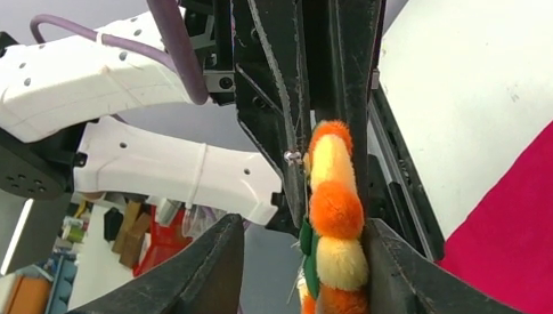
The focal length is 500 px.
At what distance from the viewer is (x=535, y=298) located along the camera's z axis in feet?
1.214

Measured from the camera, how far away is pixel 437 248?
0.489 meters

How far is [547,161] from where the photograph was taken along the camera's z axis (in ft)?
1.296

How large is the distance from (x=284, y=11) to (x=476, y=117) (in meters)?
0.387

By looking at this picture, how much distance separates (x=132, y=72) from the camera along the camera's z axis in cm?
34.9

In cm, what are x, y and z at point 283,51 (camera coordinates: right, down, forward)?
(0.2, -3.5, 16.5)

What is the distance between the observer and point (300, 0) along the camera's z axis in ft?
0.558

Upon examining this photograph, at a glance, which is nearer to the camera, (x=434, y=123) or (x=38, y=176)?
(x=38, y=176)

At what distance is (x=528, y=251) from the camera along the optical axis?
15.28 inches

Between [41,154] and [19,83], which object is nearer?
[19,83]

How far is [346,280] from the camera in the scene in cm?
12.0

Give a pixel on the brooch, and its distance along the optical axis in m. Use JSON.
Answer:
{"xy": [335, 215], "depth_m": 0.120}

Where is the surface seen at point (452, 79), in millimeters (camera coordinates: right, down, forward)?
(199, -88, 550)

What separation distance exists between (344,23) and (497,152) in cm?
34.5

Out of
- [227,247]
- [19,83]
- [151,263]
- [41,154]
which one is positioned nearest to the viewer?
[227,247]

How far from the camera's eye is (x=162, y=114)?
2.653ft

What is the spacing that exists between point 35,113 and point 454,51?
433mm

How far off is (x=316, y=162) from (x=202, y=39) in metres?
0.195
